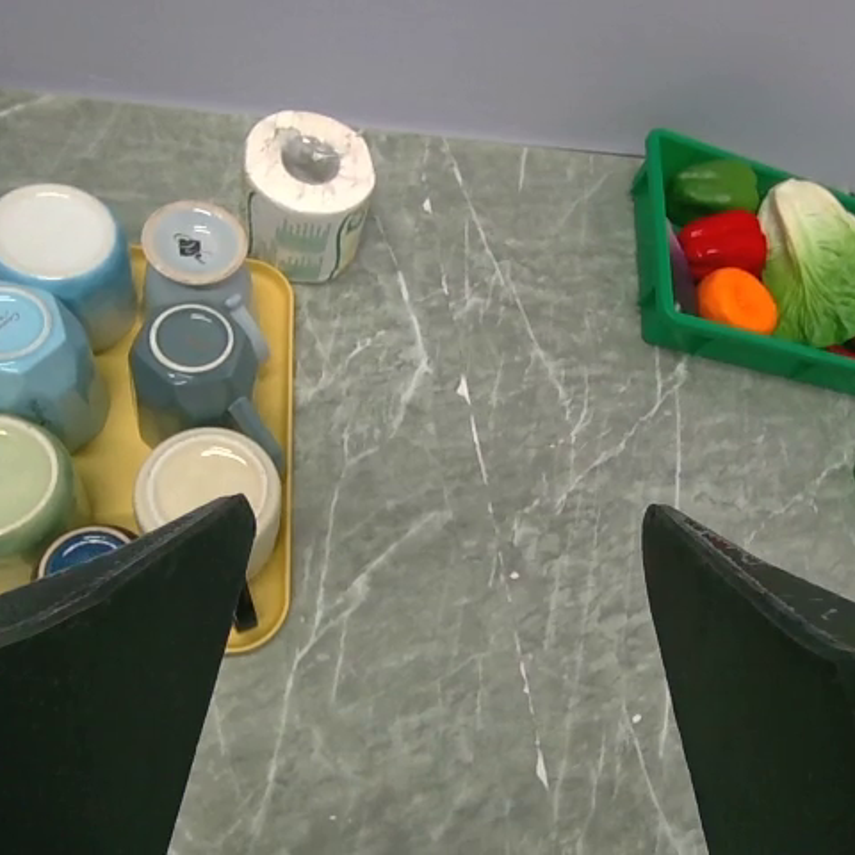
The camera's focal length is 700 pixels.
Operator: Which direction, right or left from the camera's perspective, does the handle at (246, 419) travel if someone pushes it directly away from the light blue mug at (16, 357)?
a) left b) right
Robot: b
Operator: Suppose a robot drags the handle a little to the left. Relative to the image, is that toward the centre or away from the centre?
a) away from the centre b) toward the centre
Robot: a
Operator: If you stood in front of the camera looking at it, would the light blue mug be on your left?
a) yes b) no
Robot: b
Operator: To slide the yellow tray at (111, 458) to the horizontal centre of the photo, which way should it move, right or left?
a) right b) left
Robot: a
